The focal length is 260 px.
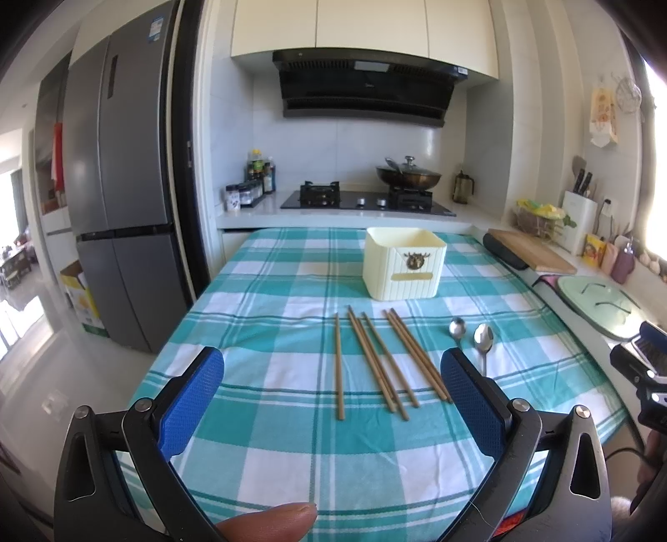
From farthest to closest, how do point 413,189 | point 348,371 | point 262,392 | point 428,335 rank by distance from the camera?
point 413,189
point 428,335
point 348,371
point 262,392

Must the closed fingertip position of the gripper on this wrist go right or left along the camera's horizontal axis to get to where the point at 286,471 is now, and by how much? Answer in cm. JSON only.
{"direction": "left", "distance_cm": 5.0}

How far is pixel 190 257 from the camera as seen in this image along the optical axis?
0.930 m

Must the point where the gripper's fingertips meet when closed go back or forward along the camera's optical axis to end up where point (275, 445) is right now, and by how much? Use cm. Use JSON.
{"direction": "forward", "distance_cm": 12.5}

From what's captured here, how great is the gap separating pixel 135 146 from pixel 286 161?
33.26 inches

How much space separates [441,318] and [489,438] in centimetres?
46.0

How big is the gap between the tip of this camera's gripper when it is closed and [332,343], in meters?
0.307

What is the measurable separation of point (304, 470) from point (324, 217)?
0.827m

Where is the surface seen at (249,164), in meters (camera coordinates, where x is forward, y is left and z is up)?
(1.233, 0.437, 0.597)

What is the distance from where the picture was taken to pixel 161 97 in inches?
24.79

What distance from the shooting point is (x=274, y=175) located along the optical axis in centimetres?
135.2

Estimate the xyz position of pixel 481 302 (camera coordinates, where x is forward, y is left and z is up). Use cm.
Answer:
(53.3, -35.6, -6.2)

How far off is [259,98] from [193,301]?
115.3 centimetres

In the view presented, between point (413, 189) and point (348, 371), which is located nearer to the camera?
point (348, 371)

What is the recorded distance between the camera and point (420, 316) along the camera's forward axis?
1.618 ft

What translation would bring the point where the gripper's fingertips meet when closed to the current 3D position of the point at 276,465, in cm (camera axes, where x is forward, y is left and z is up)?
(10.0, 6.2, -18.1)

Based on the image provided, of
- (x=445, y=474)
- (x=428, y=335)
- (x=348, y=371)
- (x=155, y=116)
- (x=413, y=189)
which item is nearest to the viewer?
(x=445, y=474)

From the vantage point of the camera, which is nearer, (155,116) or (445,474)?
(445,474)

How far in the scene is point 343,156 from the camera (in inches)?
52.91

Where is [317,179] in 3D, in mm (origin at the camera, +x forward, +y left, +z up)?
(1408, 79, 555)

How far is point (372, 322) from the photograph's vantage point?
1.572ft

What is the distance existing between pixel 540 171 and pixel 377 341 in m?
1.175

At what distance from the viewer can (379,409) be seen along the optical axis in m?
0.307

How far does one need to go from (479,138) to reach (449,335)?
1.235 metres

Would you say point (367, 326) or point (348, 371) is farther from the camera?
point (367, 326)

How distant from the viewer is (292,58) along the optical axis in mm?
796

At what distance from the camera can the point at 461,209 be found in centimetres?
115.7
